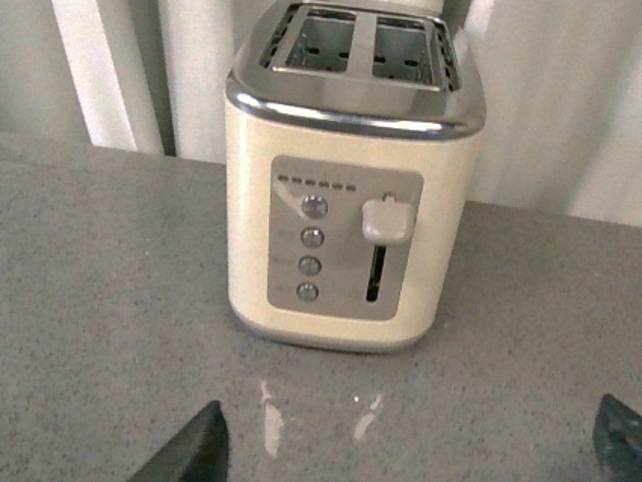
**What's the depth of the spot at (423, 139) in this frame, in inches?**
approximately 13.5 in

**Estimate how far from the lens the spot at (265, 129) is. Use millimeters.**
approximately 349 mm

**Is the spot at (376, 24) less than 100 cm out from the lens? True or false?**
true

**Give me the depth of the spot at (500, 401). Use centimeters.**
approximately 43.0 cm

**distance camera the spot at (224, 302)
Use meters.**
approximately 0.499 m

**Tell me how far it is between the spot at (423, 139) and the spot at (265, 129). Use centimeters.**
approximately 9.0 cm

